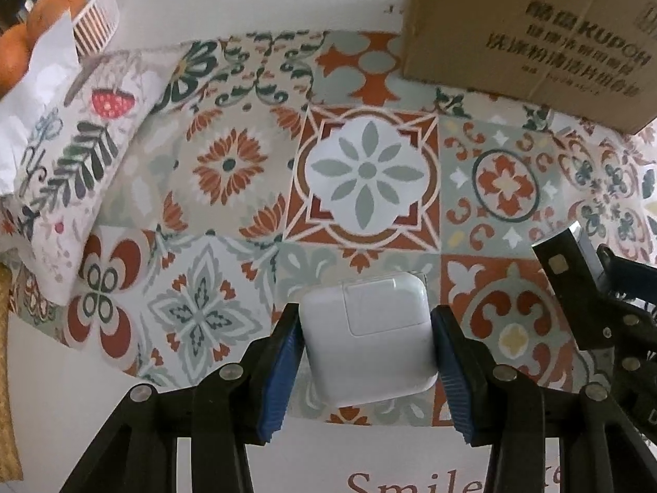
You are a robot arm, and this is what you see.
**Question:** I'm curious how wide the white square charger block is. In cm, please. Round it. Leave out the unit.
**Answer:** 4

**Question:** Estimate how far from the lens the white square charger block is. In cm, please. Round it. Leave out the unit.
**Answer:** 10

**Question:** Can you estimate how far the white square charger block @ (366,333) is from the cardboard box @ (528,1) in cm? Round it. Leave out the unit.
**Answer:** 19

